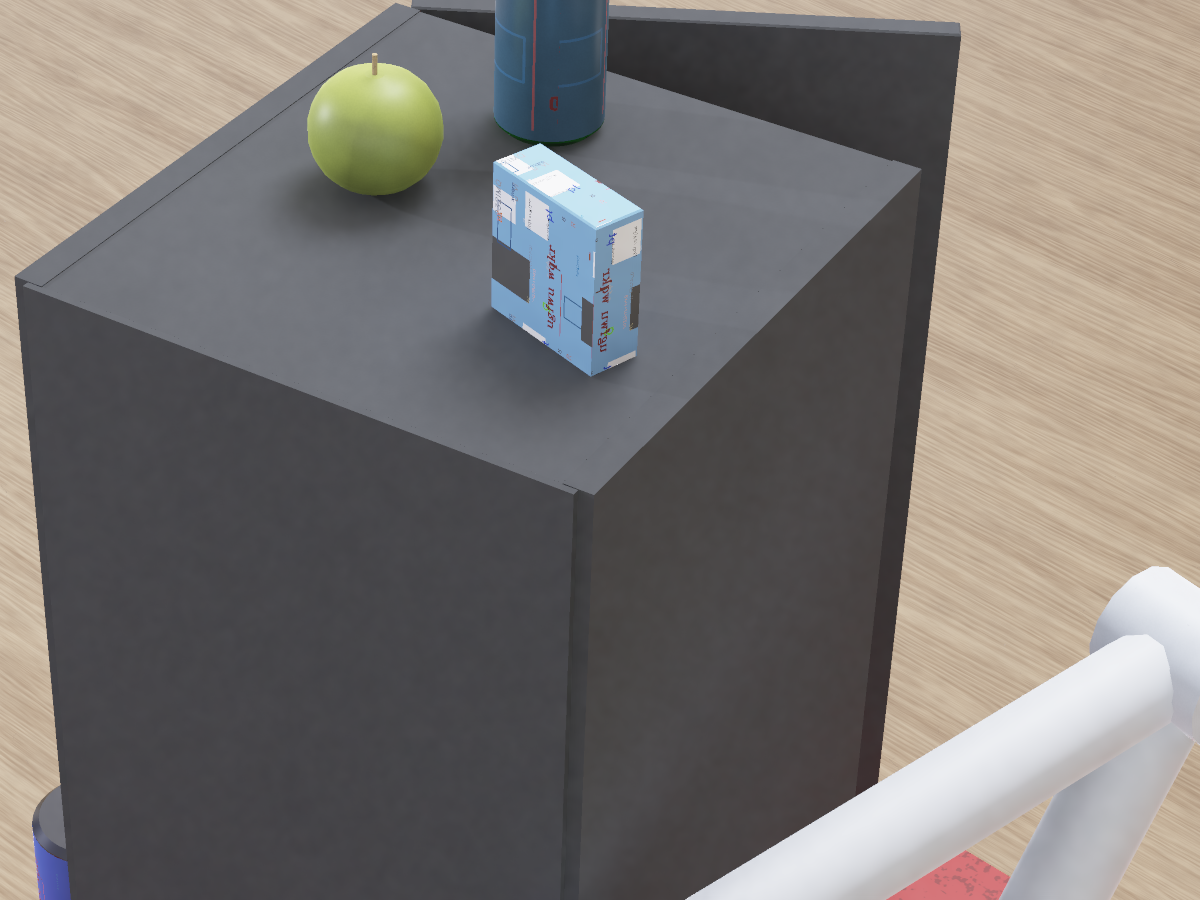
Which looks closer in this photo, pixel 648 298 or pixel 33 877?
pixel 648 298

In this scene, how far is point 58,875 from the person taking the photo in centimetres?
177.7

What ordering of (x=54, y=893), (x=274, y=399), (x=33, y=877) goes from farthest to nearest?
(x=33, y=877)
(x=54, y=893)
(x=274, y=399)

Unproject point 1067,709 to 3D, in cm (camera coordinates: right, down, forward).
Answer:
(21.8, 12.1, 148.4)

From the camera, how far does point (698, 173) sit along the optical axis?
58.72 inches

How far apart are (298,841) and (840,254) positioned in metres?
0.373

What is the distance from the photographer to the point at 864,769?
190.1 cm

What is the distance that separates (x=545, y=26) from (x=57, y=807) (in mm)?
587

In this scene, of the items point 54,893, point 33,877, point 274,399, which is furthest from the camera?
point 33,877

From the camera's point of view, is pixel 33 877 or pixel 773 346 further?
pixel 33 877

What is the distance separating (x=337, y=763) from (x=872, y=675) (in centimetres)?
49.3

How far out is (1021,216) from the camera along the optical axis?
3.695 meters

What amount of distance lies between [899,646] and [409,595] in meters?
1.730

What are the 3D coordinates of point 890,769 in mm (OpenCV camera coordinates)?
(265, 292, 2910)

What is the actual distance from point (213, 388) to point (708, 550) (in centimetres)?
23.1

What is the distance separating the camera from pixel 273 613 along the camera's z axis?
1.421 metres

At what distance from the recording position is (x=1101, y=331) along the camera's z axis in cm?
350.5

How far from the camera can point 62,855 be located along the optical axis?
176.8 cm

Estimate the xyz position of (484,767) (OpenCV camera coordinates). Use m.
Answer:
(-0.051, 0.139, 1.399)

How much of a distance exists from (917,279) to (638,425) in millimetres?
409

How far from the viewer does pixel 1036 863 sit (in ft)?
5.087

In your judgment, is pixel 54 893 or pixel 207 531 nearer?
pixel 207 531

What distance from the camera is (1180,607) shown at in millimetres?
1515
